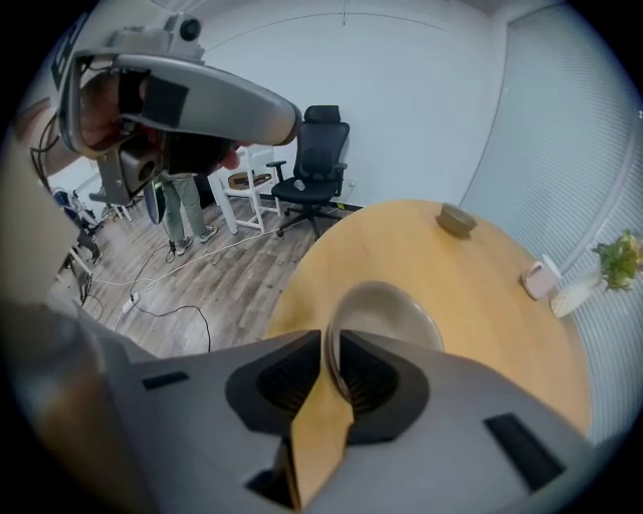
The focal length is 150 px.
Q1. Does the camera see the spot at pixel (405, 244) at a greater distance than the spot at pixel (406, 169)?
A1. no

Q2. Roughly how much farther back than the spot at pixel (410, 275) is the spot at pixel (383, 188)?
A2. around 1275mm

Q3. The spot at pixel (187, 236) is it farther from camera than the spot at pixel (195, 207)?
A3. yes

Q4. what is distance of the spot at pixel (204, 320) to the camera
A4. around 814mm

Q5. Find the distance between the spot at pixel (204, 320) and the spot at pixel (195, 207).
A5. around 1035mm

